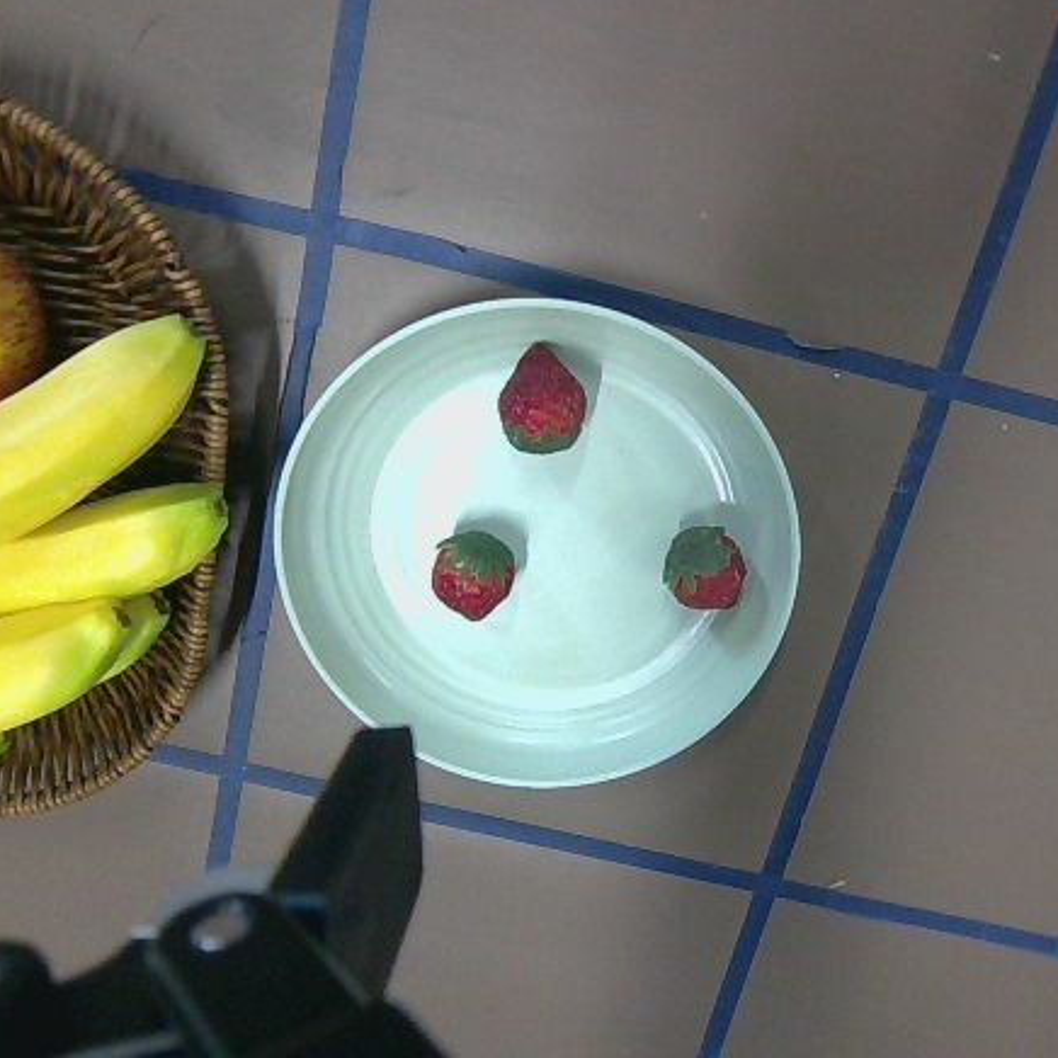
Teleop here, how wide is the small red strawberry near column 544, row 396 so I can set the jaws, in cm? 3.2 cm.
Hey, how wide's the plate near column 588, row 680, in cm? 19.6 cm.
Which of these two is further from the camera: the small red strawberry near column 544, row 396, the plate near column 588, row 680? The plate.
The plate near column 588, row 680 is how far from the small red strawberry near column 544, row 396, in cm? 12.8 cm.
